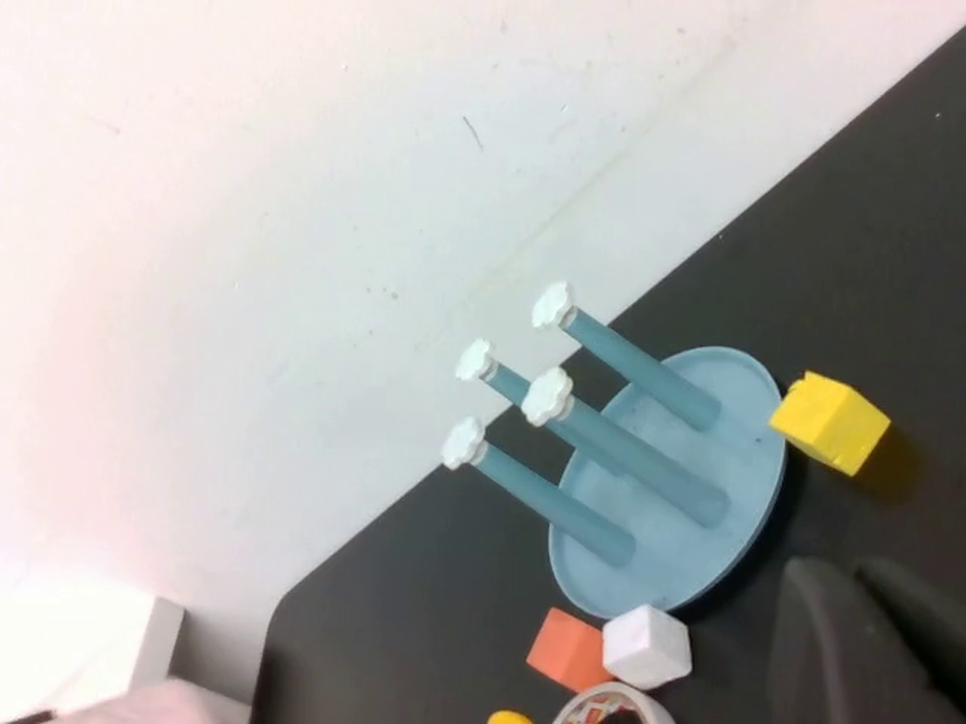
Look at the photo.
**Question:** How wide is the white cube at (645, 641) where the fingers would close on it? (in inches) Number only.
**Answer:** 1.5

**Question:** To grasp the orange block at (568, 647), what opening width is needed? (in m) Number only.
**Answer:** 0.027

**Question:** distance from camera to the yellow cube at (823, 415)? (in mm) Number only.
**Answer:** 346

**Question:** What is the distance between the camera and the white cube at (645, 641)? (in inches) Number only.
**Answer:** 13.9

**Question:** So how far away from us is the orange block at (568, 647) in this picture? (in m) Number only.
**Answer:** 0.396

